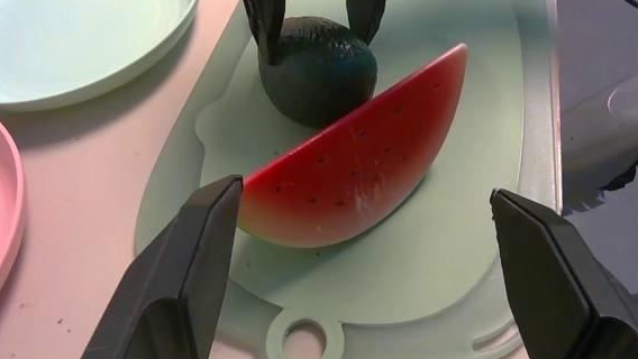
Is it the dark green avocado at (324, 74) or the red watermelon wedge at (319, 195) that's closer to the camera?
red watermelon wedge
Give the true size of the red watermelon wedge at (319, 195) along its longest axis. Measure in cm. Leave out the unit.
10.7
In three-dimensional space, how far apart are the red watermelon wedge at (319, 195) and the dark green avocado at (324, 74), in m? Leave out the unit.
0.077
